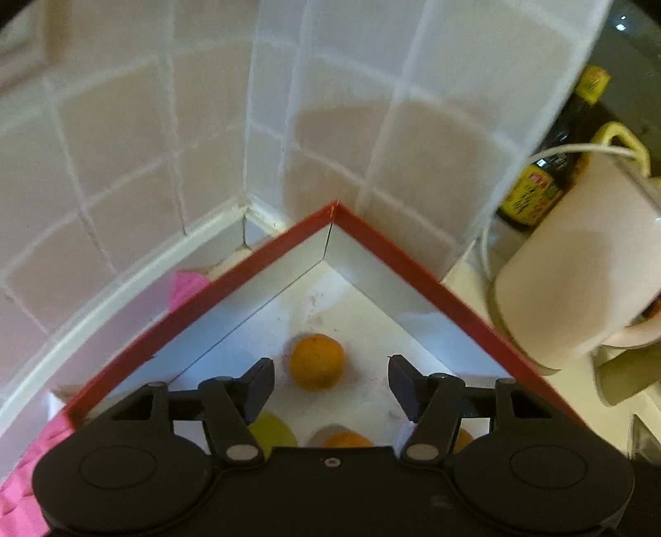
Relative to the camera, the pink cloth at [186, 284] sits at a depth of 24.4 cm.
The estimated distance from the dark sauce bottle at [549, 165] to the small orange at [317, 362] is 36.1 cm.
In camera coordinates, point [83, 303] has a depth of 17.0 cm.
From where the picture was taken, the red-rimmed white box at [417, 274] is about 19.2 cm away.
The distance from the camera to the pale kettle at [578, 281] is 21.8 cm.
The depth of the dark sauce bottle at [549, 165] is 29.0 cm.
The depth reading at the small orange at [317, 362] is 18.5 cm.
